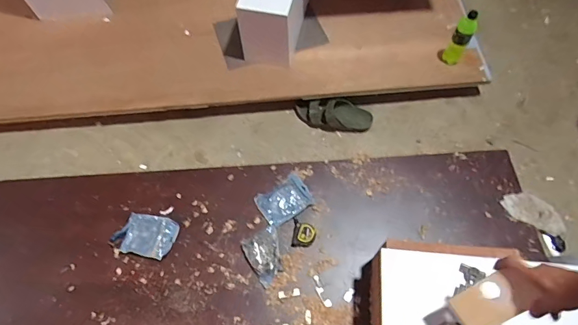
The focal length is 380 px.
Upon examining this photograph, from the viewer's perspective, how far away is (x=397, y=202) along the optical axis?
4.204 feet

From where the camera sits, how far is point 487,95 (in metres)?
1.453

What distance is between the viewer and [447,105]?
4.706 ft

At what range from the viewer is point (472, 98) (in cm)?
145.5

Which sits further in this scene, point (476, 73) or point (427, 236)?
point (476, 73)

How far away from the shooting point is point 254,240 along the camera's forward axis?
1204 millimetres

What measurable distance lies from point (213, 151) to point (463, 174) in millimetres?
893

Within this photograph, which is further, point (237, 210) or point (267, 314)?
point (237, 210)

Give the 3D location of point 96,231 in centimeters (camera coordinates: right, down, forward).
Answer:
(-64.2, 22.8, 127.2)

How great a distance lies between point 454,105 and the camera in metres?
1.447

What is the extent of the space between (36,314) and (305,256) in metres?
0.831

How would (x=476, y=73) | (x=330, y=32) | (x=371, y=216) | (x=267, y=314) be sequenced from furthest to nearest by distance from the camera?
(x=330, y=32) > (x=476, y=73) > (x=371, y=216) > (x=267, y=314)

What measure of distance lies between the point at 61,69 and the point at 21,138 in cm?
30.2

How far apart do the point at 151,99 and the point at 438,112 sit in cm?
107.7

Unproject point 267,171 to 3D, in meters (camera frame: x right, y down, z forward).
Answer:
(-0.078, 0.031, 1.362)

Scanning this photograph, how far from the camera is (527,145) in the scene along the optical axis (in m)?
1.366

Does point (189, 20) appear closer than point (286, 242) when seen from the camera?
No

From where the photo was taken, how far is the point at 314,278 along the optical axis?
1.179 metres

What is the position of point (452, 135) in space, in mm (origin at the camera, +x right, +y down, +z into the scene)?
(601, -99, 1404)

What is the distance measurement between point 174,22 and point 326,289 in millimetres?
1202

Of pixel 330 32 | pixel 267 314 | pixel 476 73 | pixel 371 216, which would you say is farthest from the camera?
pixel 330 32

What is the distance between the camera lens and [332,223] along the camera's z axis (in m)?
1.254

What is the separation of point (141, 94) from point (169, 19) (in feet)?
1.208
